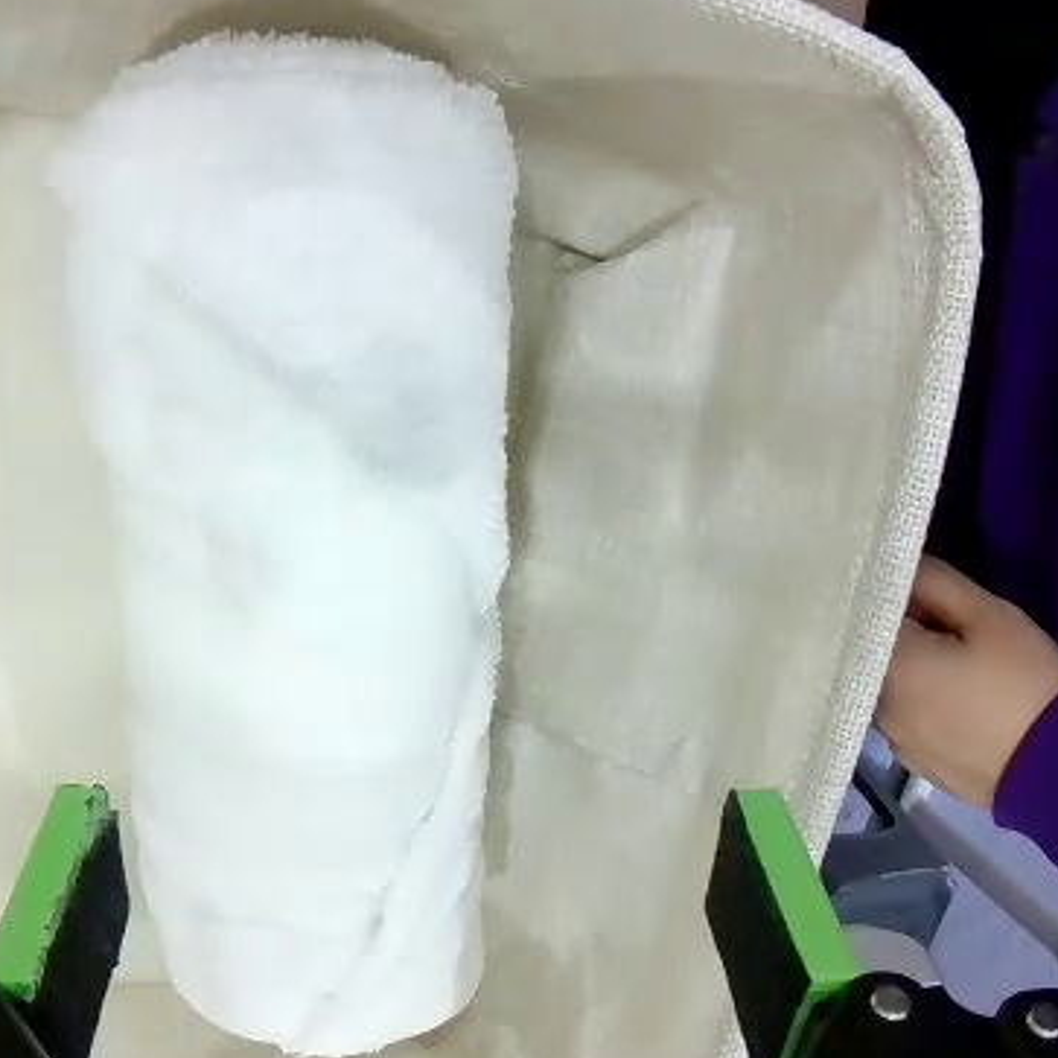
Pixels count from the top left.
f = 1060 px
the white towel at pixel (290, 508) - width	7 cm
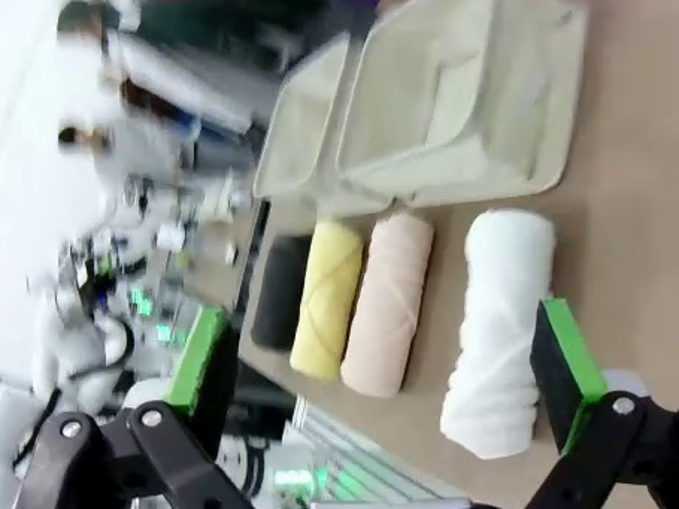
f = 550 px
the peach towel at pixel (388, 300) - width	7 cm
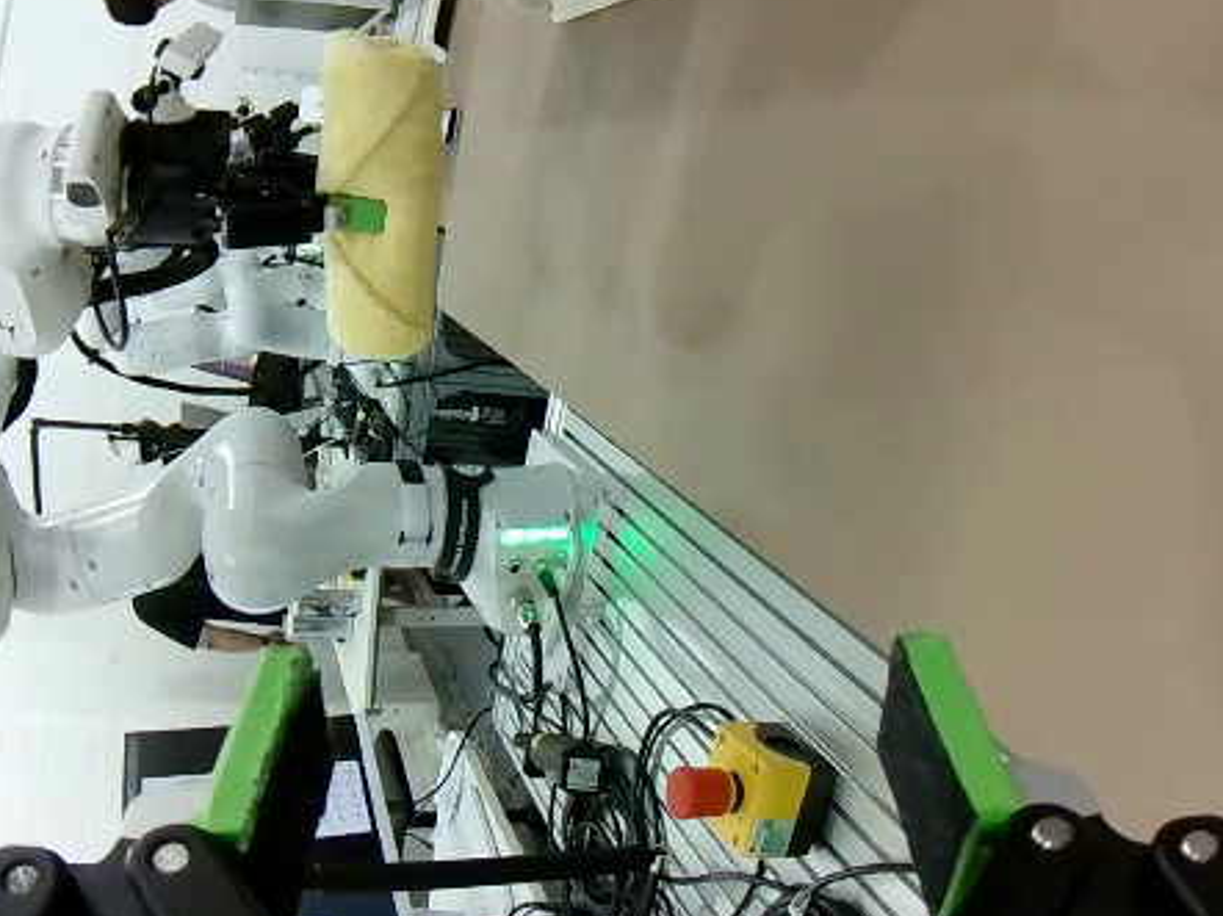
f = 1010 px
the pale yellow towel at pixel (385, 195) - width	8 cm
